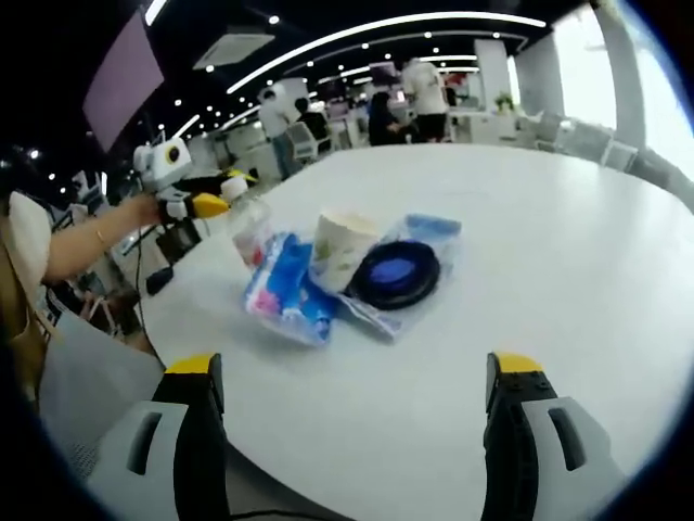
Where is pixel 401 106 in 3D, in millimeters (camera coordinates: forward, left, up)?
(2670, -702, 2101)

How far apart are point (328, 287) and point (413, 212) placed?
0.850ft

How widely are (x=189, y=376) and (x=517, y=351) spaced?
0.847 ft

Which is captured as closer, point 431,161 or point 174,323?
point 174,323

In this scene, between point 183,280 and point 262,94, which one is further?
point 262,94

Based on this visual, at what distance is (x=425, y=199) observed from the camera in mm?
470

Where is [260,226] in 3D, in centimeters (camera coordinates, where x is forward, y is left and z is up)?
(26.8, 11.2, 3.8)

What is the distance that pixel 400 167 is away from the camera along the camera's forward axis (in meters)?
0.700

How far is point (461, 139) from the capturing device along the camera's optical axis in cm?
244.4

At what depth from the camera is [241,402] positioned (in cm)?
19.1

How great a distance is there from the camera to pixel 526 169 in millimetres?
528

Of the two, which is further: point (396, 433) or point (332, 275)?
point (332, 275)

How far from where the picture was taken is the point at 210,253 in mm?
506

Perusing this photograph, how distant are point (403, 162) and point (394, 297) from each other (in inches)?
25.26

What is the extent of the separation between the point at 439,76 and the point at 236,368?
286.9 centimetres

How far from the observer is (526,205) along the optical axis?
1.212ft

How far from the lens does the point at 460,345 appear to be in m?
0.199
